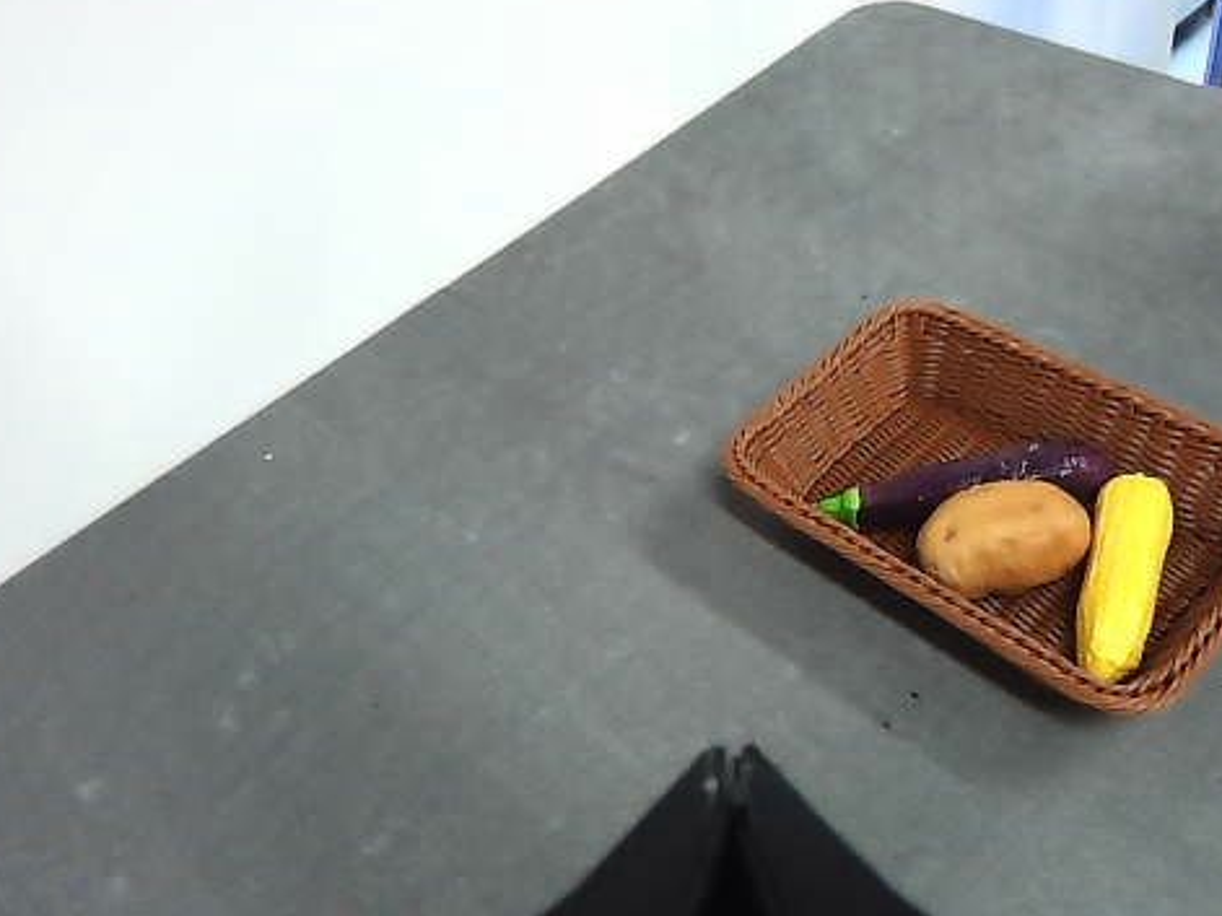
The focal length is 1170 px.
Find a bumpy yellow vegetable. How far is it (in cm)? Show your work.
Location: (1124, 574)
Opposite edges: (1085, 572), (1159, 585)
Size in the image = sqrt((1159 - 1085)^2 + (585 - 572)^2) = 75 px
True size ≈ 3.8 cm
Distance from the camera = focal length * true size / size in the image = 1170 * 3.8 / 75 = 59.3 cm
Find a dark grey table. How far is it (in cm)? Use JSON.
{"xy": [398, 624], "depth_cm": 72.5}
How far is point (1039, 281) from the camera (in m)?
0.855
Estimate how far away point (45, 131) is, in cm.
66.9
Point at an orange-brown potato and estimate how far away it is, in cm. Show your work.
Location: (1000, 535)
Opposite edges: (916, 549), (1091, 527)
Size in the image = sqrt((1091 - 916)^2 + (549 - 527)^2) = 176 px
True size ≈ 9.6 cm
Distance from the camera = focal length * true size / size in the image = 1170 * 9.6 / 176 = 63.8 cm
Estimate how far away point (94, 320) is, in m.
0.746
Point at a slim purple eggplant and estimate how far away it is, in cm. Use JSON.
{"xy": [974, 478], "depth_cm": 68.5}
